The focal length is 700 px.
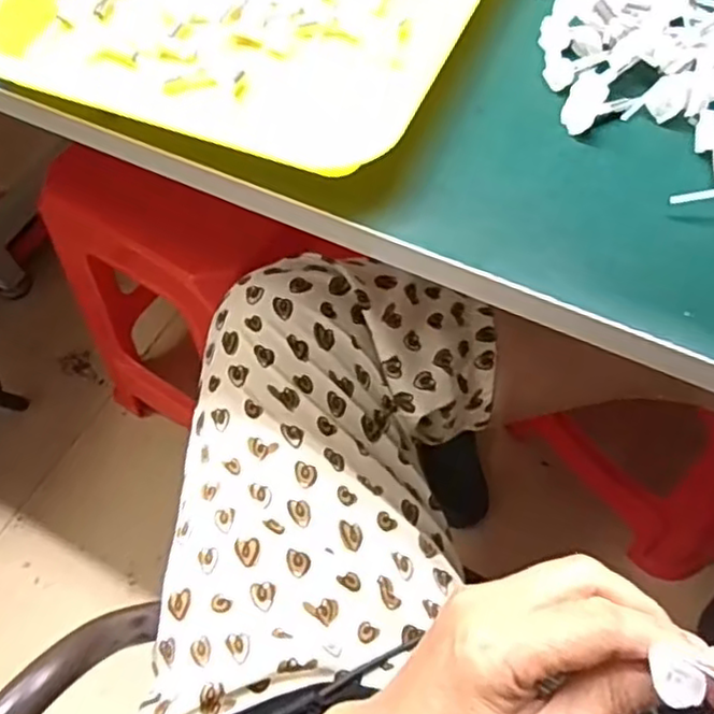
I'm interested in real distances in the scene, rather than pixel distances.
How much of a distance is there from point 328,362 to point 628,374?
0.861ft

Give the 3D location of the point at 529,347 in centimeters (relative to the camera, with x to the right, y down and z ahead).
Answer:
(13.9, -0.8, 56.7)

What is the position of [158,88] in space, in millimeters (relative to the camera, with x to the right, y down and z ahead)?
(-110, -149, 382)

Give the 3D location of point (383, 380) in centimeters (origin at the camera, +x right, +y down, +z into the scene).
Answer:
(2.0, 1.6, 52.5)

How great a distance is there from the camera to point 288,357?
496 millimetres

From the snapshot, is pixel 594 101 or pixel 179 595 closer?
pixel 594 101

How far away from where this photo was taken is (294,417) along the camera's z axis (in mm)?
481

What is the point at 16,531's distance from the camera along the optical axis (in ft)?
3.38

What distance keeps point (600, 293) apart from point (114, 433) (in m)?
0.93

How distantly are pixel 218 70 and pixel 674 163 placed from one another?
0.24m

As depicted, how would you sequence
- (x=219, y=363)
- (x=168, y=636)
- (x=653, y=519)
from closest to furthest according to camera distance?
1. (x=168, y=636)
2. (x=219, y=363)
3. (x=653, y=519)

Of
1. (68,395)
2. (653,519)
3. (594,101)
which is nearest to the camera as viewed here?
(594,101)

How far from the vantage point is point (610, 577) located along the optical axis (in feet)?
0.90

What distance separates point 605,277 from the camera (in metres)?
0.31

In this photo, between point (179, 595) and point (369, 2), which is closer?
point (369, 2)

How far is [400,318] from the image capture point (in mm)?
527

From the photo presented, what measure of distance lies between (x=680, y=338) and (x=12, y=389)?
107.5 cm

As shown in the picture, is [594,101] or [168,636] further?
[168,636]

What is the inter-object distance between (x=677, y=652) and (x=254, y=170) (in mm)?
272

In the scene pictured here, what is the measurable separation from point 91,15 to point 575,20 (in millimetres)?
280

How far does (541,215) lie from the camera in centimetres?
33.2

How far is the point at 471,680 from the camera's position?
246 millimetres

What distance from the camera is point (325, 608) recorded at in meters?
0.44
